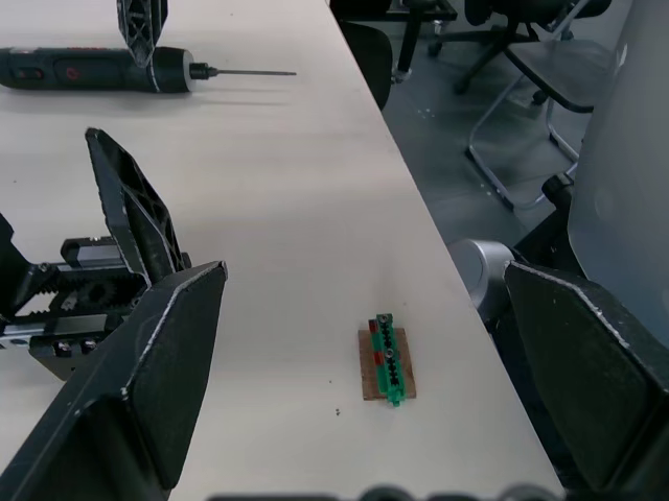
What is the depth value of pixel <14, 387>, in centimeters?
21.3
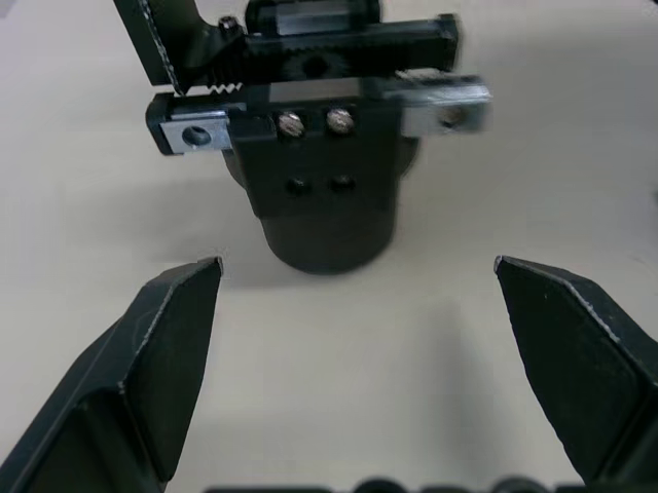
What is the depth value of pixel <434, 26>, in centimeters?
9.4
